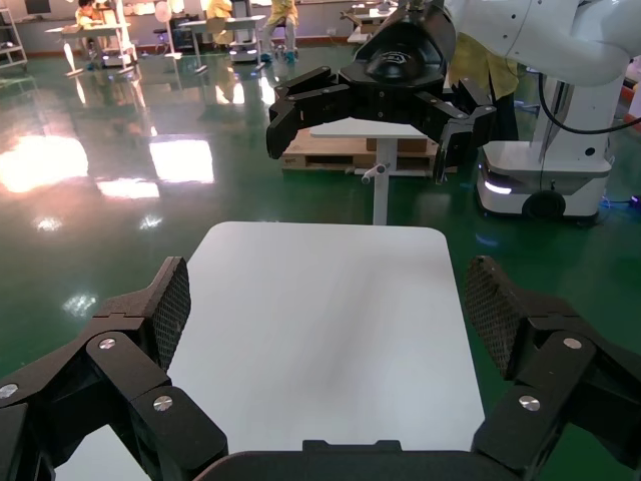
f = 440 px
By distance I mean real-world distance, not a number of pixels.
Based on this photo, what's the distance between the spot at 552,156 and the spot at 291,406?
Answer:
~2.209 m
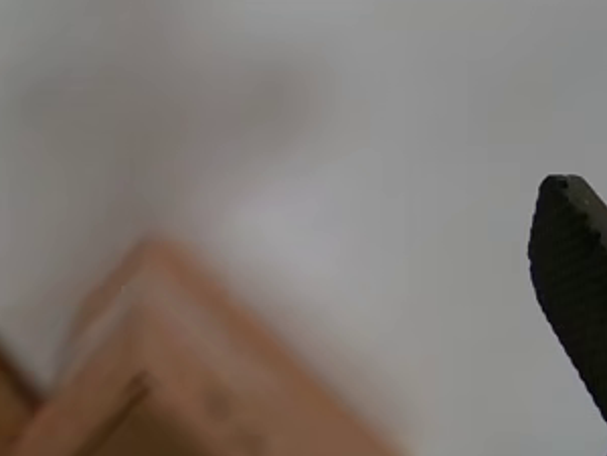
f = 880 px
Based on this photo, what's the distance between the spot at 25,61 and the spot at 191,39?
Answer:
~0.065 m
